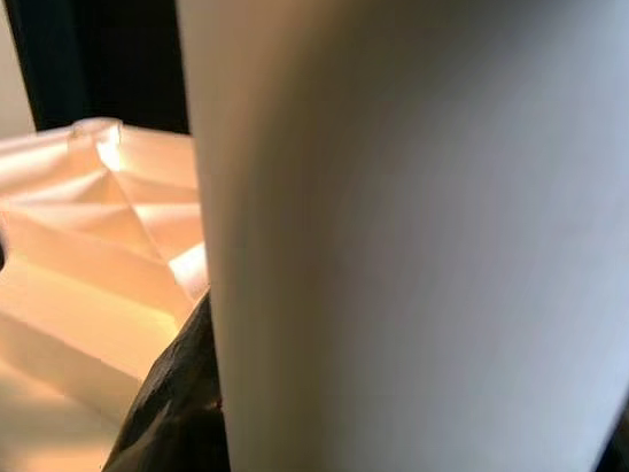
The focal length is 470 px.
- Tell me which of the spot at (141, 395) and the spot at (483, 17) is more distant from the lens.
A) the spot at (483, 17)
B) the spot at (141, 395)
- B) the spot at (141, 395)
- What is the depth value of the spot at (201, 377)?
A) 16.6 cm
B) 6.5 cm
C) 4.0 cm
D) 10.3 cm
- B) 6.5 cm
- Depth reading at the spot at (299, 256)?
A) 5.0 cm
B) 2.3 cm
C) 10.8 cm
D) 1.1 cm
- A) 5.0 cm
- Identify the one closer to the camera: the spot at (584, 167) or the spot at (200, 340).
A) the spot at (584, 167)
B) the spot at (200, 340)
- A) the spot at (584, 167)
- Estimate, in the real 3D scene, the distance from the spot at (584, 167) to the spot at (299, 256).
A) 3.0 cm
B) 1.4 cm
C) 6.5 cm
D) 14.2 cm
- A) 3.0 cm
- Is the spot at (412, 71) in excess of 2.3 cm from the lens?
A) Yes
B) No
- A) Yes
